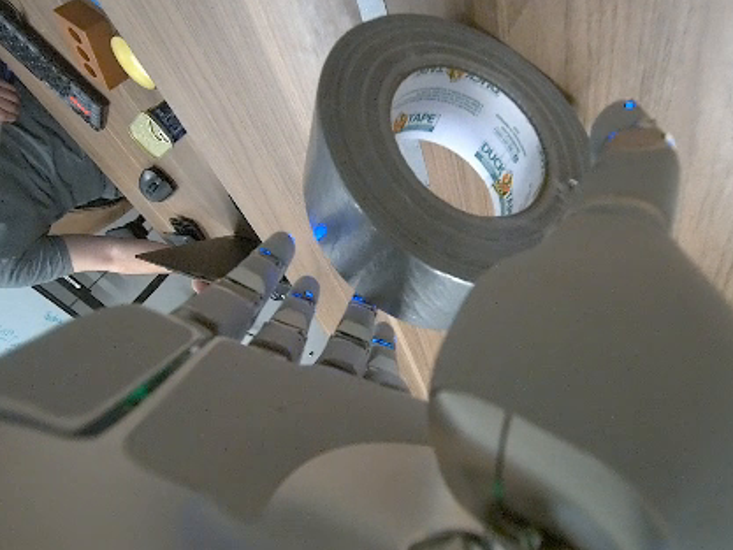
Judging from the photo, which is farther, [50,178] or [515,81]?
[50,178]

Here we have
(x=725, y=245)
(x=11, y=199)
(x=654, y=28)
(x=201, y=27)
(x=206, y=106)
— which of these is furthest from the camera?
(x=11, y=199)

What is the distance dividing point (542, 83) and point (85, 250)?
1.309m

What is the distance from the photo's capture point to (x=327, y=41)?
10.55 inches

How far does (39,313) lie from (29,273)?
0.628 m

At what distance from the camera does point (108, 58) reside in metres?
0.681

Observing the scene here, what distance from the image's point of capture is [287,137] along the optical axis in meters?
0.377

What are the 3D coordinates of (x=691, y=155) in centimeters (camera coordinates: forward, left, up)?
(18.6, -17.0, 5.8)

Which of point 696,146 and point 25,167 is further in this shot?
point 25,167

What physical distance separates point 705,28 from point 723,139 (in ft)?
0.173

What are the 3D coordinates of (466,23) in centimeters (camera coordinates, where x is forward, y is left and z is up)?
(20.6, -5.5, 12.6)

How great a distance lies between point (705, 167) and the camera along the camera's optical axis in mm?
186

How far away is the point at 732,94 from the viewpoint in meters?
0.159

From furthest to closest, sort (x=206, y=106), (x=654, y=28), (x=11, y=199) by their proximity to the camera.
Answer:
(x=11, y=199), (x=206, y=106), (x=654, y=28)

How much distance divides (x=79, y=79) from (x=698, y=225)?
39.35 inches

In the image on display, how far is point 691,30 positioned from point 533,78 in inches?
2.58

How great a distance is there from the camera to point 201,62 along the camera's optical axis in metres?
0.362

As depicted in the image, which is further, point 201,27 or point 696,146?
point 201,27

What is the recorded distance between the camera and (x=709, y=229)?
0.681 ft

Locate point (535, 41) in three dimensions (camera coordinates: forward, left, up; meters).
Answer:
(0.192, -0.088, 0.112)

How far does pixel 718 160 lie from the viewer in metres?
0.181

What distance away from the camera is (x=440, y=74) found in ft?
0.578

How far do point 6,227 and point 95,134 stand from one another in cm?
33.9
